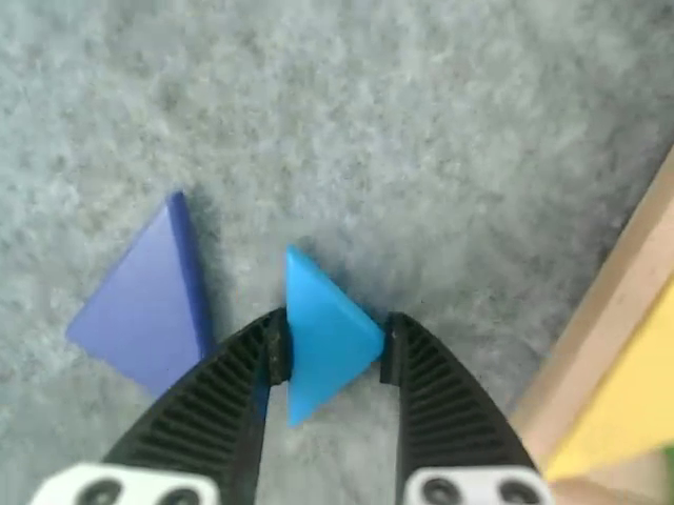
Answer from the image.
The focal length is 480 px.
From the viewpoint of this photo, the light-blue triangle located at (321, 331) is 0.117 m away.
The camera is separated from point (270, 165) by 0.120 m.
Point (273, 109) has a depth from the camera of 0.115 m.
In this image, the depth of point (533, 201) is roughly 0.120 m.
In this image, the depth of point (286, 116) is roughly 0.115 m.
The estimated distance from point (270, 165) to the light-blue triangle located at (321, 331) is 0.043 m.
The estimated depth of point (504, 343) from the camera is 0.135 m.
